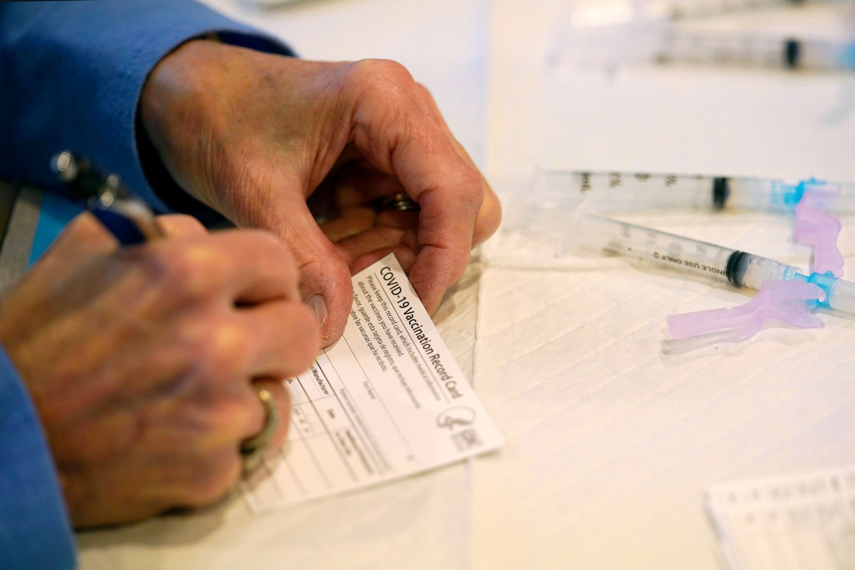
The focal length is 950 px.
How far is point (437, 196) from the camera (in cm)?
30.9
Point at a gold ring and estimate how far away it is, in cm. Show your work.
Location: (263, 436)
Opposite edges: (247, 474), (271, 393)
Size in pixels = √((271 − 247)² + (474 − 393)²) = 84 px
True size ≈ 2.3 cm
Distance = focal length × true size ÷ size in pixels = 950 × 2.3 ÷ 84 = 26.0 cm
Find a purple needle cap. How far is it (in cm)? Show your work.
Location: (754, 312)
Opposite edges: (669, 329), (824, 297)
Size in pixels = √((824 − 669)² + (329 − 297)²) = 158 px
True size ≈ 5.2 cm
Distance = focal length × true size ÷ size in pixels = 950 × 5.2 ÷ 158 = 31.3 cm
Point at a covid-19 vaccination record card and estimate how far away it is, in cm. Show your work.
Location: (374, 403)
Opposite edges: (256, 511), (436, 329)
Size in pixels = √((436 − 256)² + (511 − 329)²) = 256 px
True size ≈ 7.6 cm
Distance = focal length × true size ÷ size in pixels = 950 × 7.6 ÷ 256 = 28.2 cm
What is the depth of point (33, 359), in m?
0.24
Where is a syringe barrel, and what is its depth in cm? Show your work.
Location: (674, 252)
Opposite edges: (571, 228), (800, 272)
Size in pixels = √((800 − 571)² + (272 − 228)²) = 233 px
True size ≈ 8.4 cm
Distance = focal length × true size ÷ size in pixels = 950 × 8.4 ÷ 233 = 34.2 cm
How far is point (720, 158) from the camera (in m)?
0.40
